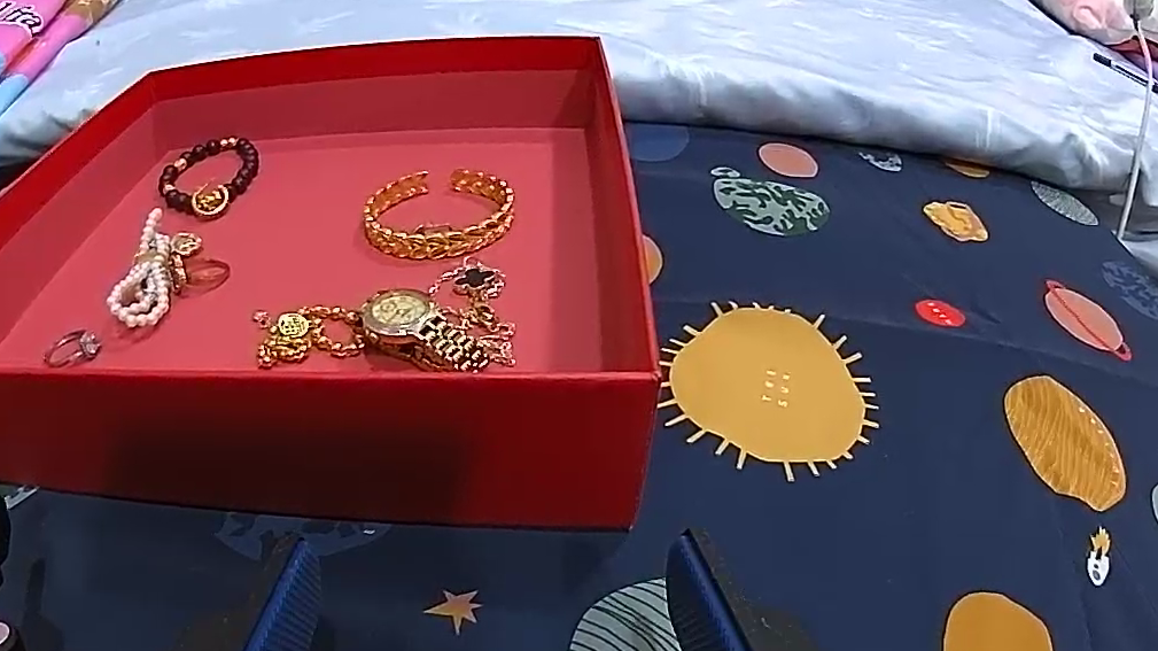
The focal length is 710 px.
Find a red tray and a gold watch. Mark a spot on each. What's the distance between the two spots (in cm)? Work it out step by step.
Red tray: at (172, 416), depth ≈ 14.9 cm
Gold watch: at (402, 323), depth ≈ 20.4 cm
Offset across the image ≈ 5.2 cm
Depth offset = 20.4 − 14.9 = 5.5 cm
Distance = √(offset across the image² + depth offset²) = √(5.2² + 5.5²) = 7.6 cm
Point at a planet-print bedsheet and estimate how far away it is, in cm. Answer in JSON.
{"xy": [943, 426], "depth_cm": 18.3}
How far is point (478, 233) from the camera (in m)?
0.257
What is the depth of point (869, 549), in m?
0.155
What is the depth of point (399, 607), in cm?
15.2
